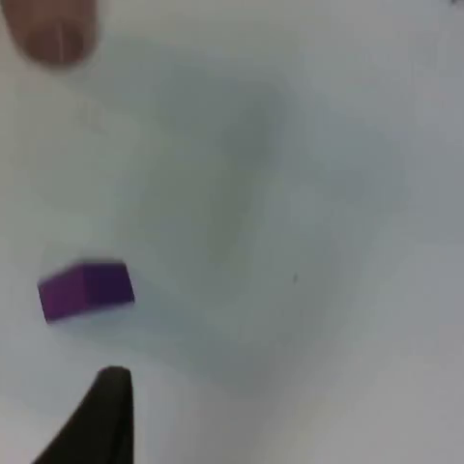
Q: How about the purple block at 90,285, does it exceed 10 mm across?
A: yes
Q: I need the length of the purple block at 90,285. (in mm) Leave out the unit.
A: 56
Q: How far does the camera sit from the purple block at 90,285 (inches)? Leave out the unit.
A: 13.7
